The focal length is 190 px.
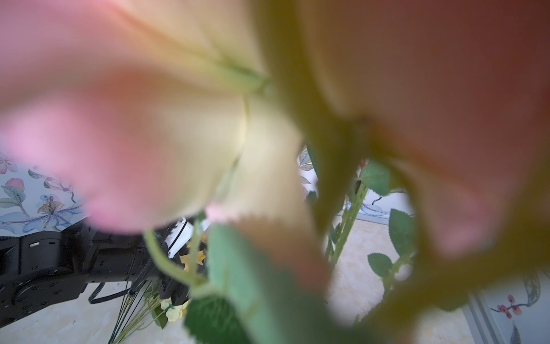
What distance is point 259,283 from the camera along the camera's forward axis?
2.72 inches

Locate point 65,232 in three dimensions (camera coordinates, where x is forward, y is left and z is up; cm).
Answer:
(26.7, 28.2, -8.8)

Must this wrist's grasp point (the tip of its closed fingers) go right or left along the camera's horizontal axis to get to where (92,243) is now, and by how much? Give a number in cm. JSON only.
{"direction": "left", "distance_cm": 22.9}

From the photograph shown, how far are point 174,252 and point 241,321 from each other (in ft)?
1.080

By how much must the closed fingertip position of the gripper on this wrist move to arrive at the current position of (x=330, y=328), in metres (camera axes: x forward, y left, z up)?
(-0.037, -0.018, 0.004)

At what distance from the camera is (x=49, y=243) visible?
245mm

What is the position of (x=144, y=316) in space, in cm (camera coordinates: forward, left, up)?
(44.3, 28.5, -32.5)

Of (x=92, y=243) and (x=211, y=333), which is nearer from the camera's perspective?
(x=211, y=333)

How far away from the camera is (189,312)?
10.1 centimetres

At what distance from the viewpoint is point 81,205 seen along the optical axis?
2.307 ft

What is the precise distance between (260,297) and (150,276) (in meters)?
0.324

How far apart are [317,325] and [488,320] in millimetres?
669

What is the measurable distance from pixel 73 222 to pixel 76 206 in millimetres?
53

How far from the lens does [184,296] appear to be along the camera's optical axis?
32.6cm

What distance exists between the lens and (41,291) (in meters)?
0.212

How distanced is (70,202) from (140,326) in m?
0.521

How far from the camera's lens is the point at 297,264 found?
0.089 m

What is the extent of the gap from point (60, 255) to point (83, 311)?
36.2 cm

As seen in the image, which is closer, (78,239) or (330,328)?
(330,328)

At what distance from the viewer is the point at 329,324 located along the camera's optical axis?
0.194 ft

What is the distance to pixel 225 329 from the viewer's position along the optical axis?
6.4cm

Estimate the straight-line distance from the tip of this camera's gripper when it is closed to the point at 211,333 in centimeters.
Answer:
3.9

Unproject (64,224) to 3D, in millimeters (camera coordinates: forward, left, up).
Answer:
(663, 705, -192)

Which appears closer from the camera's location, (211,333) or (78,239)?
(211,333)

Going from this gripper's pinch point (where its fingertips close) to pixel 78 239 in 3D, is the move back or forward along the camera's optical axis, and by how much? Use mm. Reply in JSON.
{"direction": "forward", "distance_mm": 169}
